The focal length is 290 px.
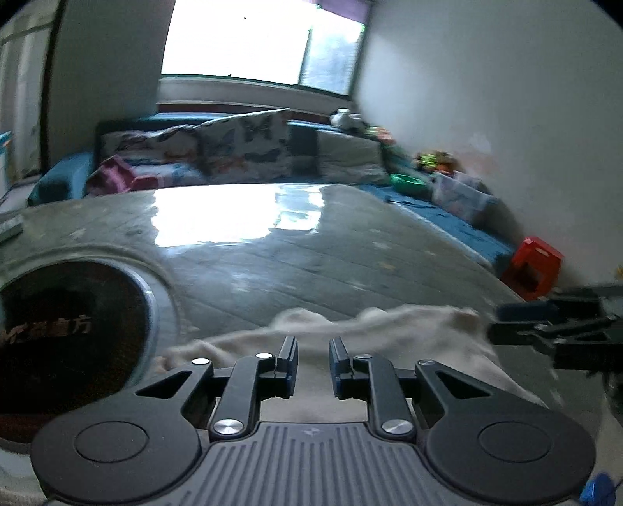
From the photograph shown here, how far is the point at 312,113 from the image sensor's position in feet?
8.454

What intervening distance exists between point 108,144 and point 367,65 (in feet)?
8.699

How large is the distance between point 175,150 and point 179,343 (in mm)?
1604

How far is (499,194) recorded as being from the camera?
5.743 ft

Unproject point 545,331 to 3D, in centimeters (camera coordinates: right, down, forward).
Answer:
(16.2, 3.9, 15.2)

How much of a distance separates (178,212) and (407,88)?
8.718 ft

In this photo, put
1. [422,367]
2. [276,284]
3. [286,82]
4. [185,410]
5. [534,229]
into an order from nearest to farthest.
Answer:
[185,410] → [422,367] → [276,284] → [534,229] → [286,82]

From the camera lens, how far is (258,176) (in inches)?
67.68

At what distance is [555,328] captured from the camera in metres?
0.147

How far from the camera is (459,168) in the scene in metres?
1.992

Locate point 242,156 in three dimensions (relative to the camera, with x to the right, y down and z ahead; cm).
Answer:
(-44.6, -73.9, 165.5)

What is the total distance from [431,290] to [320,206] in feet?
0.864

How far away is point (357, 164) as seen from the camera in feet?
6.888

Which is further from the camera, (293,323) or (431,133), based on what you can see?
(431,133)

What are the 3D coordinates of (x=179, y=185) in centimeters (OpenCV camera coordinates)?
(-70.6, -47.2, 135.4)

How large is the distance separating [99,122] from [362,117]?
2.497 metres

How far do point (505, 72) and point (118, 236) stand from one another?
2475mm

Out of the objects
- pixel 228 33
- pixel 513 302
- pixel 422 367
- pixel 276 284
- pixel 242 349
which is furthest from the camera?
pixel 228 33

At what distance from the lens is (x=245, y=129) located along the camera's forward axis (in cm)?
161.0

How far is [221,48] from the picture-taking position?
6.202ft

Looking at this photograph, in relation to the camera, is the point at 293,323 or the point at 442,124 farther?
the point at 442,124

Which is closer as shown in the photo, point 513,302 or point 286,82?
point 513,302

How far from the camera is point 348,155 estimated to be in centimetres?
205.7
